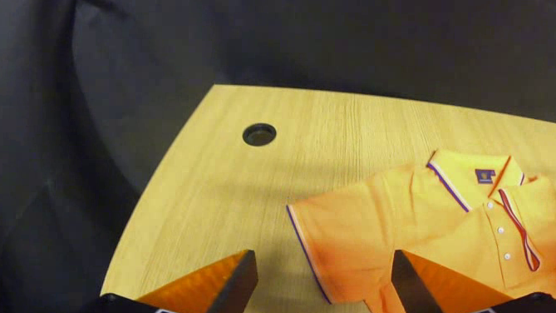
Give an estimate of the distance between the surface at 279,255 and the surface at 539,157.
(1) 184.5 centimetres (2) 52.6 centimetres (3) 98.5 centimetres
(2) 52.6 centimetres
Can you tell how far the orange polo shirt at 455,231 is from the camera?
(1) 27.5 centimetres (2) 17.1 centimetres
(1) 27.5 centimetres
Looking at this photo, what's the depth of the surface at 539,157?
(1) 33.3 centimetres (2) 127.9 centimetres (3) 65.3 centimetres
(1) 33.3 centimetres
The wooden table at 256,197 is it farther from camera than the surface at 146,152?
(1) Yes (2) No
(2) No
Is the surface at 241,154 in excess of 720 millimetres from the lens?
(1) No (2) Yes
(1) No
